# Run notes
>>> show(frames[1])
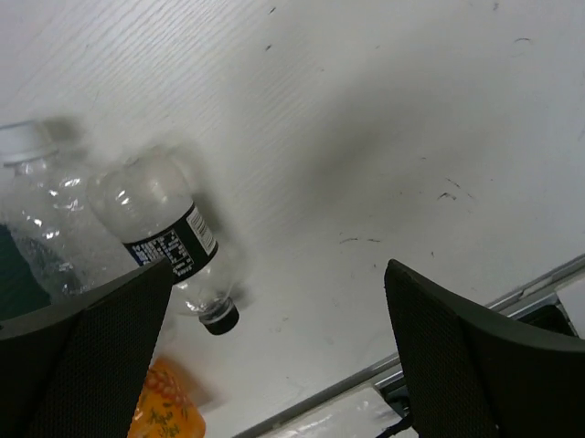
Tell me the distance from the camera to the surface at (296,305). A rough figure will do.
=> 0.34 m.
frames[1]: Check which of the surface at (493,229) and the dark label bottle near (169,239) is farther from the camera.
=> The surface at (493,229).
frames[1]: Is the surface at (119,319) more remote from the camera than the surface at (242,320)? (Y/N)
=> N.
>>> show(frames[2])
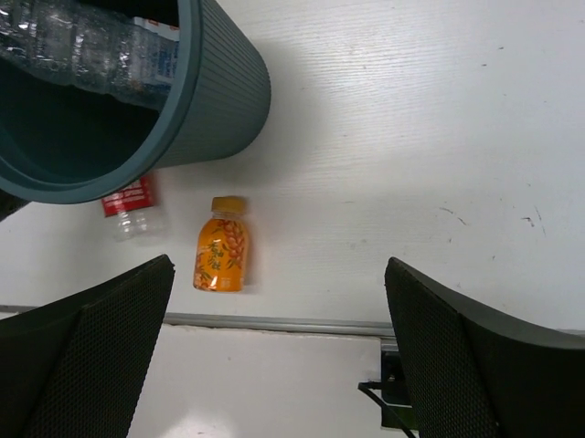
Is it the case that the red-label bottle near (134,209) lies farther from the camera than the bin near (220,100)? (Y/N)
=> Y.
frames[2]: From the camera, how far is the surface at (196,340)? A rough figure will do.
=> 0.53 m.
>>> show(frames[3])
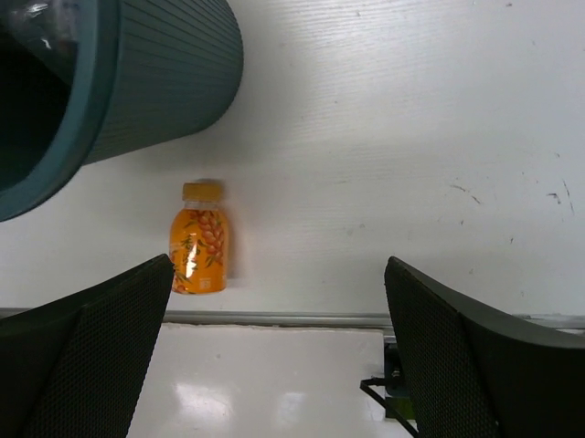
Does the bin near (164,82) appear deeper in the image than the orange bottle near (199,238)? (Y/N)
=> N.
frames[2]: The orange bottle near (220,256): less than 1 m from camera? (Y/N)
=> Y.
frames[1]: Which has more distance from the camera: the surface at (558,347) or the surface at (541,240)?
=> The surface at (541,240).
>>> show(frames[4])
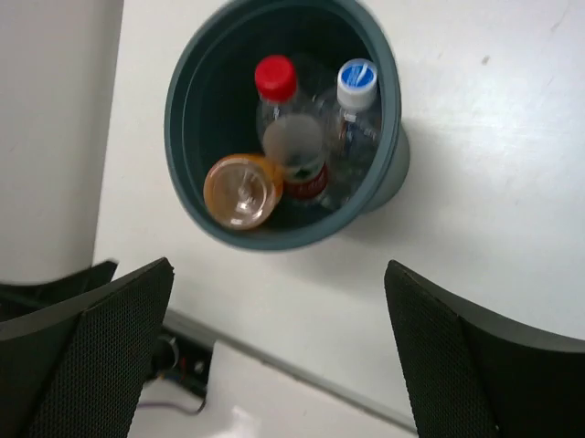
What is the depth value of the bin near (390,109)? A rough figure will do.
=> 0.25 m.
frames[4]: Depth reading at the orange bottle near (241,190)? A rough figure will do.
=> 0.31 m.
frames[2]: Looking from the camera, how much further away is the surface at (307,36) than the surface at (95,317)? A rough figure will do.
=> 0.33 m.
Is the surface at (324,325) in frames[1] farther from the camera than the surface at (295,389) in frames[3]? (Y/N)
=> N.
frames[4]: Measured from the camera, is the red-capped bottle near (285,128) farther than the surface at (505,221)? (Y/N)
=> N.
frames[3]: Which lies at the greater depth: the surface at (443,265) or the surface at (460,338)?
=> The surface at (443,265).
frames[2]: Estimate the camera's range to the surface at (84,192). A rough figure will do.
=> 0.25 m.
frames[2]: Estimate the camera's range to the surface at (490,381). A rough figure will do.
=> 0.07 m.
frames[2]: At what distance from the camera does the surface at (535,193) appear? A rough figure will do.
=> 0.39 m.
